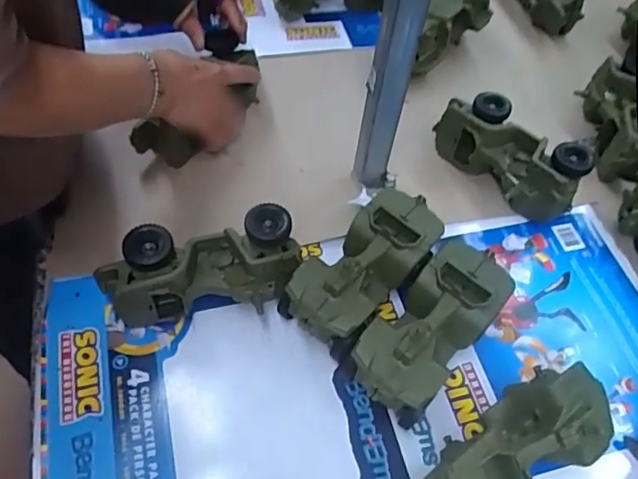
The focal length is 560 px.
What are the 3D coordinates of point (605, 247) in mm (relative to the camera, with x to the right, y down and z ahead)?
(335, 10, 657)

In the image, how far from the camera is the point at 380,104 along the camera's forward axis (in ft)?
1.88

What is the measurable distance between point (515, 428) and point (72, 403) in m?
0.39

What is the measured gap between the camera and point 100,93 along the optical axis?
18.42 inches

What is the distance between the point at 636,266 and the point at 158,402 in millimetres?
530

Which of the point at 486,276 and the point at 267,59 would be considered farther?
the point at 267,59

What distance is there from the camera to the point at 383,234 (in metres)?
0.55

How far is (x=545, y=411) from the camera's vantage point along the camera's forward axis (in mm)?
474

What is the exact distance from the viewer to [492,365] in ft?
1.81

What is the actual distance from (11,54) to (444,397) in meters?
0.45

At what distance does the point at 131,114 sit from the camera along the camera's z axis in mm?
510

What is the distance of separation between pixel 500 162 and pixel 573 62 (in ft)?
1.10

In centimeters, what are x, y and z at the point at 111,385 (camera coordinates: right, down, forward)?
(-19.0, 13.4, 51.5)

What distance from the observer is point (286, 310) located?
0.53 meters

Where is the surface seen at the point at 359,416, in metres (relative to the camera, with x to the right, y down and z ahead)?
(0.037, 0.163, 0.517)

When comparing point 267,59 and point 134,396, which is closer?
point 134,396

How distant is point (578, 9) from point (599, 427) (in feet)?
2.10

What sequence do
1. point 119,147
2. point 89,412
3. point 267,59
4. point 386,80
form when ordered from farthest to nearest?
point 267,59 > point 119,147 > point 386,80 > point 89,412

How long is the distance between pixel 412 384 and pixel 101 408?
277 millimetres

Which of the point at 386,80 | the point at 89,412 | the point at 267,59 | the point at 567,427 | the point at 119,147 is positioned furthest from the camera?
the point at 267,59

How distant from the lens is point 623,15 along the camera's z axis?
2.798 ft

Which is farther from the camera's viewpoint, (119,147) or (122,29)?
(122,29)

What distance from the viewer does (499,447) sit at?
0.43 m
